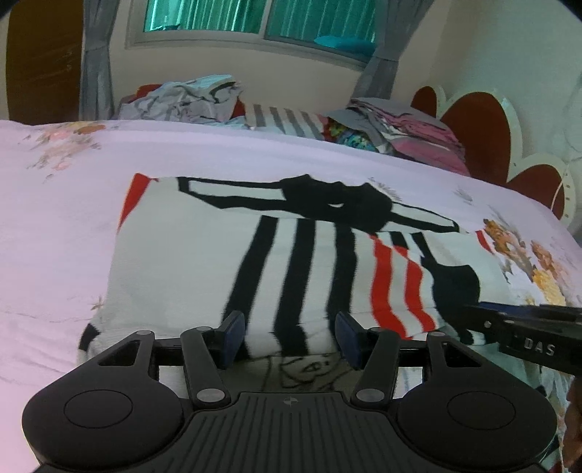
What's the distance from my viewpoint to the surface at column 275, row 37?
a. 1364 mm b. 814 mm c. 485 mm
a
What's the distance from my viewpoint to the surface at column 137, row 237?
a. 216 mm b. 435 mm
a
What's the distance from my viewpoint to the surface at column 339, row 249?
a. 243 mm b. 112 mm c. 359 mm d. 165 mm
a
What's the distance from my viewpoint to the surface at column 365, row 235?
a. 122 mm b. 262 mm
b
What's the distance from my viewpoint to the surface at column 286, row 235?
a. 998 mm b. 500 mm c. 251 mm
c
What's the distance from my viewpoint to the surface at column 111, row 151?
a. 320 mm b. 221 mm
a
